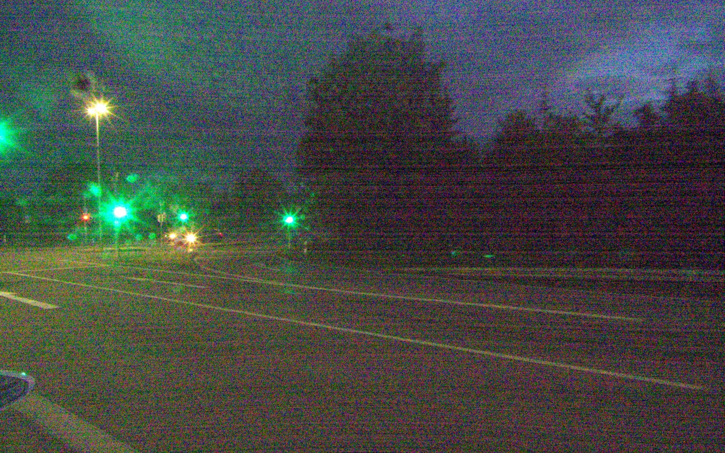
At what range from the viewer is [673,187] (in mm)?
13745

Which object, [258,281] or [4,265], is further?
[4,265]

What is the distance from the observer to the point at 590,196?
50.4 feet

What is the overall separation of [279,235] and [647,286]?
46384 millimetres

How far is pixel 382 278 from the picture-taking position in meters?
13.2

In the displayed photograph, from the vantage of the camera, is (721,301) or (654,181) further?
(654,181)

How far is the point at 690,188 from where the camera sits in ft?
44.5

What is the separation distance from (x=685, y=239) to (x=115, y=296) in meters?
18.0

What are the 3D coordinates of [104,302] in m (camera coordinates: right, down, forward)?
(-5.59, 1.44, 8.03)

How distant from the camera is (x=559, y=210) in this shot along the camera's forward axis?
54.8 ft

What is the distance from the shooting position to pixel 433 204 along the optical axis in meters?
19.5

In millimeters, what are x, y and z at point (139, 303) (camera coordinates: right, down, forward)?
(-4800, 1450, 7956)

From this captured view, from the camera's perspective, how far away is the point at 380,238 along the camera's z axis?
22.5 metres

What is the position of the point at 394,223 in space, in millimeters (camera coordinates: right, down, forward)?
(1765, -558, 21131)

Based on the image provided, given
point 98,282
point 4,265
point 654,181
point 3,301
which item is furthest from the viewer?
point 4,265

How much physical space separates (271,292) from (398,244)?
1209cm

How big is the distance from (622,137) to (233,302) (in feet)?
49.0

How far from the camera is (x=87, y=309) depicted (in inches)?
292

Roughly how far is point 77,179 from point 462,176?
5545cm

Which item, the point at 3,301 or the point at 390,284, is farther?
the point at 390,284

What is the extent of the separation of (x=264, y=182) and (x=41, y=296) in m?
63.1

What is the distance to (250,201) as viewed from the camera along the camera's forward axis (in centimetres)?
7164

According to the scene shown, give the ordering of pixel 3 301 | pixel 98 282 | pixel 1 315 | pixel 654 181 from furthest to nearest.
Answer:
pixel 654 181 > pixel 98 282 > pixel 3 301 > pixel 1 315
